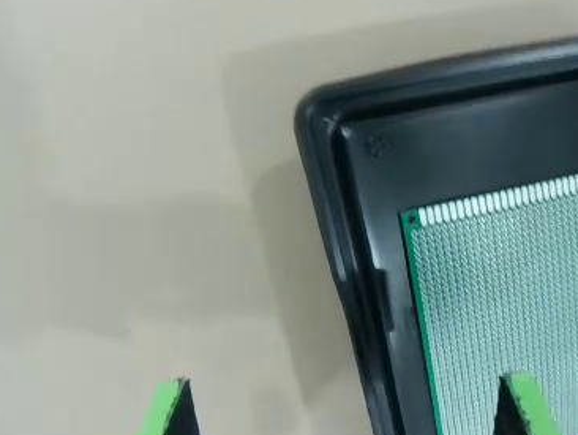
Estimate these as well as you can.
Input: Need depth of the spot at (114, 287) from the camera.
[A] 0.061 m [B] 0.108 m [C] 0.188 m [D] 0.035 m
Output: [C]
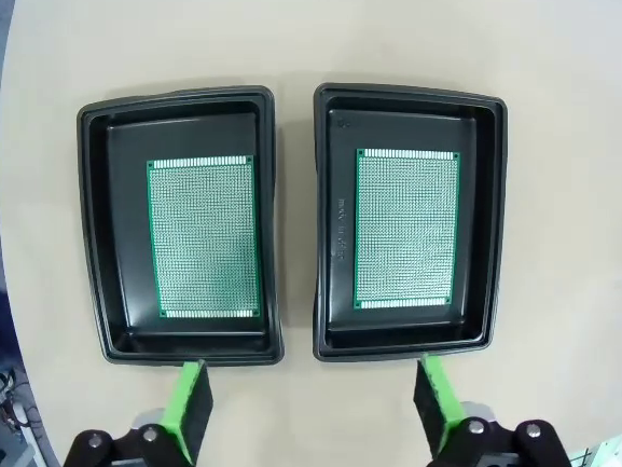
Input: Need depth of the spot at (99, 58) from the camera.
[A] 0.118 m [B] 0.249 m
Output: [B]
